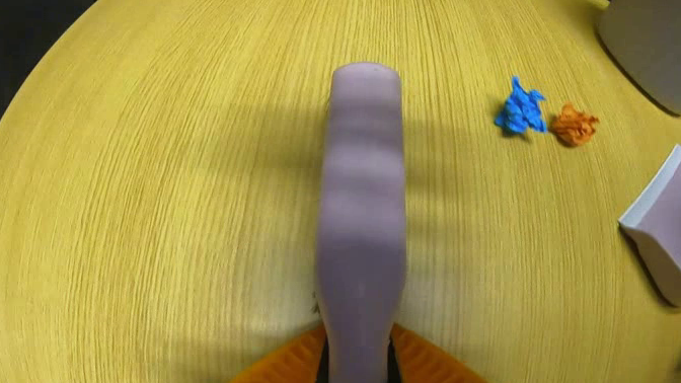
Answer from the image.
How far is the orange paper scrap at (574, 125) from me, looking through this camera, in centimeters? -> Approximately 17.7 centimeters.
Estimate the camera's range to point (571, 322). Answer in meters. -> The depth is 0.143 meters.
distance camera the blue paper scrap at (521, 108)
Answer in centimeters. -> The blue paper scrap at (521, 108) sits about 17.2 centimeters away.
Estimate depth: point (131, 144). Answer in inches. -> 7.2 inches, roughly.
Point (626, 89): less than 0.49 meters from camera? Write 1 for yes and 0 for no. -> 1
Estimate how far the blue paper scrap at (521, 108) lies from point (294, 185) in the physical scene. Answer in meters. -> Looks like 0.147 meters.
